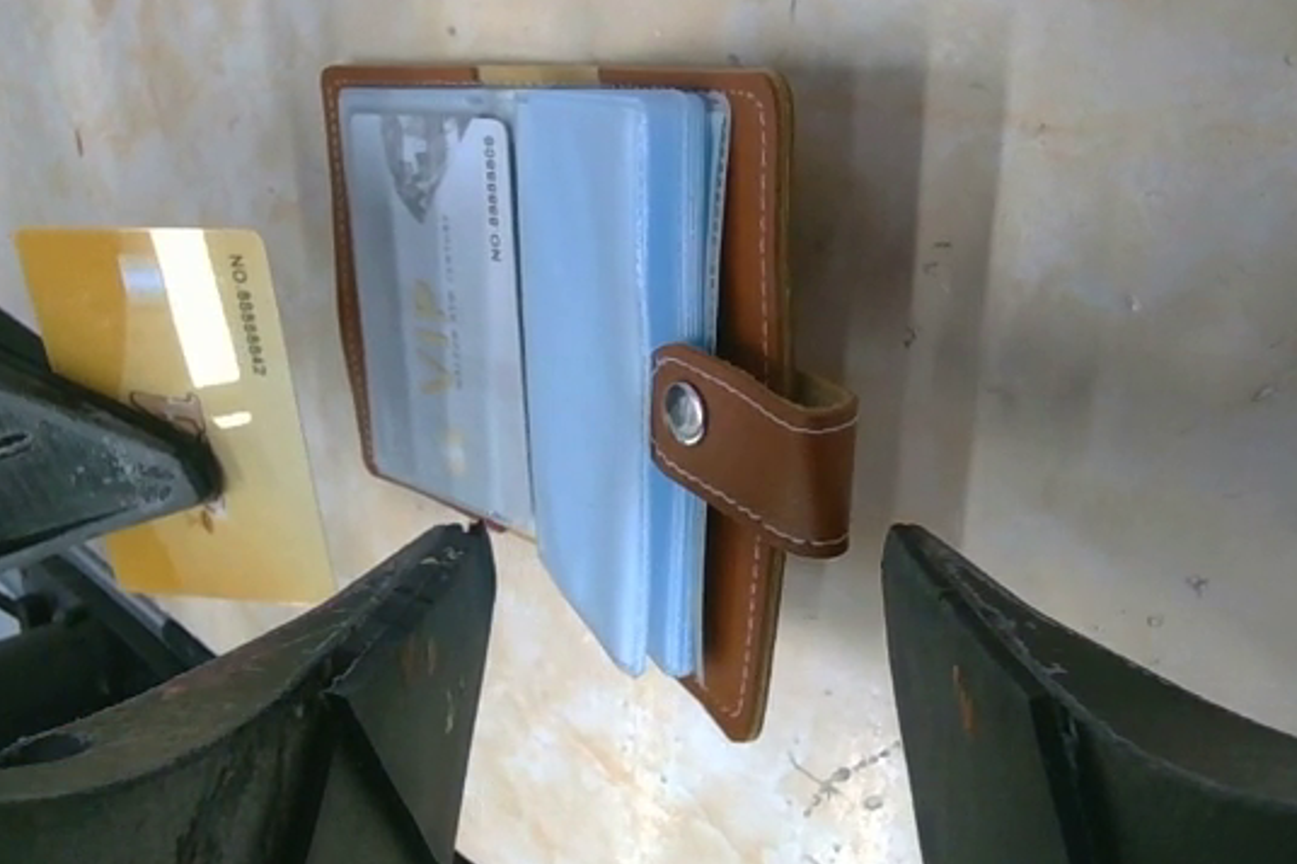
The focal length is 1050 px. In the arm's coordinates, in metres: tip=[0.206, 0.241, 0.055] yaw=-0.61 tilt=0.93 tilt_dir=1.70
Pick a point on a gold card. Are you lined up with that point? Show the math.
Gold card: at (153, 298)
Where the gripper would land, going straight down: (734, 524)
Offset right in the image: about -0.120 m
Offset up in the image: about 0.026 m
Image right, in the arm's axes = (cos(yaw), sin(yaw)) = (cos(-0.61), sin(-0.61)) = (0.820, -0.573)
Image up, in the arm's axes = (-sin(yaw), cos(yaw)) = (0.573, 0.820)
Move = offset right * image right + offset up * image up = -0.120 * (0.820, -0.573) + 0.026 * (0.573, 0.820) = (-0.084, 0.090) m
New position = tip + move = (0.206, 0.241) + (-0.084, 0.090) = (0.122, 0.331) m
Distance to move = sqrt((-0.084)^2 + 0.090^2) = 0.123 m
Lined up (within 0.02 m)? 0.123 >= 0.02, so no
